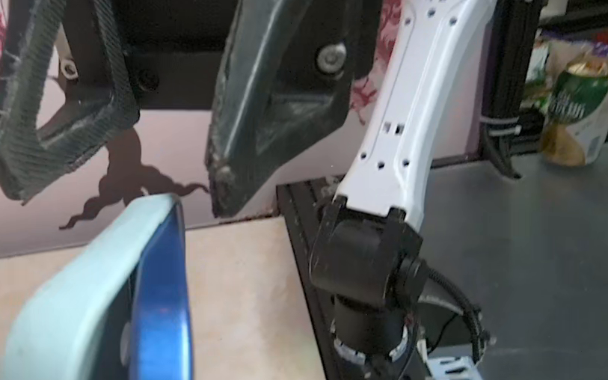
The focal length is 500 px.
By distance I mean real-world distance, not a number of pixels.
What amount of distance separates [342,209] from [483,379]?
0.196 meters

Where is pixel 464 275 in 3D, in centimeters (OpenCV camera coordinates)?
(16.3, 9.1, 61.1)

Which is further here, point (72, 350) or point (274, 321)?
point (274, 321)

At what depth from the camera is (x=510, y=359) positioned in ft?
1.694

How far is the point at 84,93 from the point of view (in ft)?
0.480

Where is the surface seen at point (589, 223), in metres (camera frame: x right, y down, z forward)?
(0.302, 0.043, 0.681)

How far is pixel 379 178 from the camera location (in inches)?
17.41

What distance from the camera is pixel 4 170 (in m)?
0.091

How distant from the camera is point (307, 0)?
0.368 ft

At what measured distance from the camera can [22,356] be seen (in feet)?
0.176

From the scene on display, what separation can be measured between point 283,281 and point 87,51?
1.633 ft

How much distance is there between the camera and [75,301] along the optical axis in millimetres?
61

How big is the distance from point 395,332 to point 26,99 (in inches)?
17.10

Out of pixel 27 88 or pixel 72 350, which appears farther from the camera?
pixel 27 88

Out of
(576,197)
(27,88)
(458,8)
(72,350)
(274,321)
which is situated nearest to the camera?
(72,350)

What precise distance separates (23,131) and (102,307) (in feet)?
0.178

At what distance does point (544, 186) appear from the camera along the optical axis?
74.7 centimetres

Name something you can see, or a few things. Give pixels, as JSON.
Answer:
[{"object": "blue phone", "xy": [161, 374]}]
